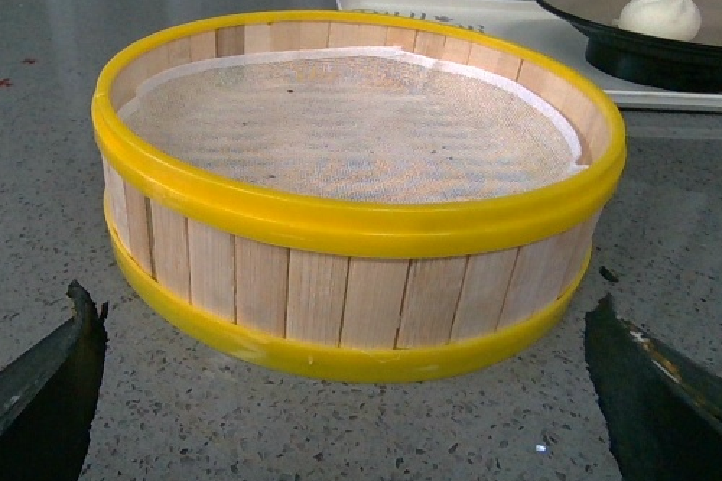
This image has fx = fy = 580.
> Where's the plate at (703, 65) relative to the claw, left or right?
Should be right.
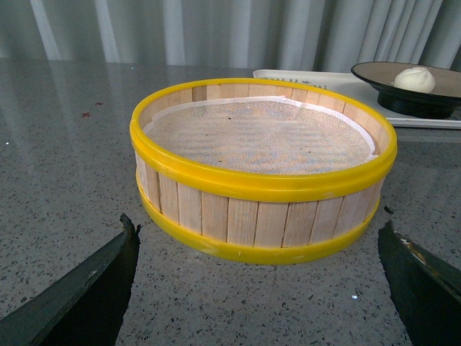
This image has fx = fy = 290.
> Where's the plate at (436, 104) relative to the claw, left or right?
Should be right.
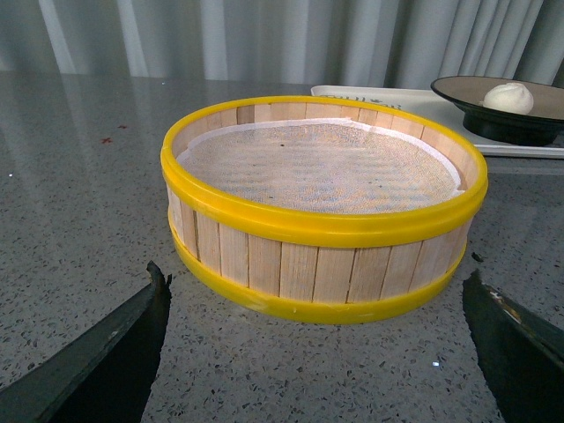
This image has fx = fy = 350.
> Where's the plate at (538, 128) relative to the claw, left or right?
Should be right.
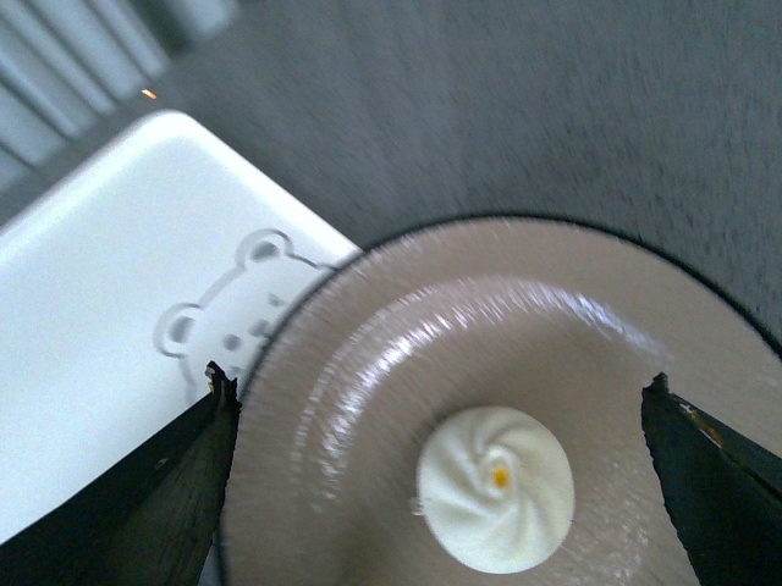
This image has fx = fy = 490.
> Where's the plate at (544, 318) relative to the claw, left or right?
Should be right.
